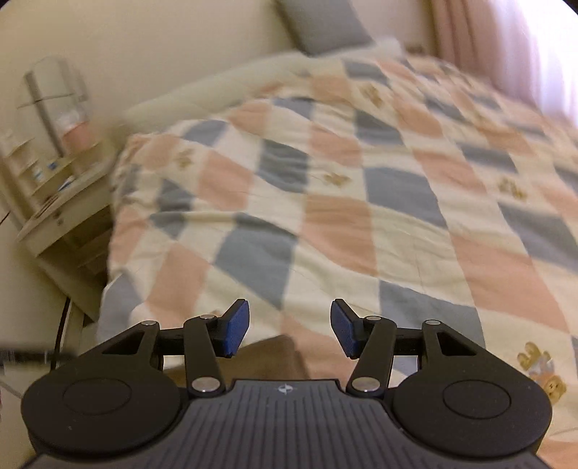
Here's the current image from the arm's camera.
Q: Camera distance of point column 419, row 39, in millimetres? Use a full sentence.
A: In camera coordinates, point column 419, row 39 has a depth of 1353 mm.
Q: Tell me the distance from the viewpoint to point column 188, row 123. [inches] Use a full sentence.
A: From the viewpoint of this photo, point column 188, row 123 is 28.7 in away.
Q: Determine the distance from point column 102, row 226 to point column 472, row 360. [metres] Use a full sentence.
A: Between point column 102, row 226 and point column 472, row 360, the distance is 1.559 m.
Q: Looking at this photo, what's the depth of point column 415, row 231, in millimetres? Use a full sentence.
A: Measured from the camera, point column 415, row 231 is 372 mm away.
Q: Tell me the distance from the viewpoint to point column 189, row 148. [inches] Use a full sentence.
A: Seen from the camera, point column 189, row 148 lies at a depth of 24.0 in.
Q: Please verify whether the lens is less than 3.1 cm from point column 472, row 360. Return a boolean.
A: false
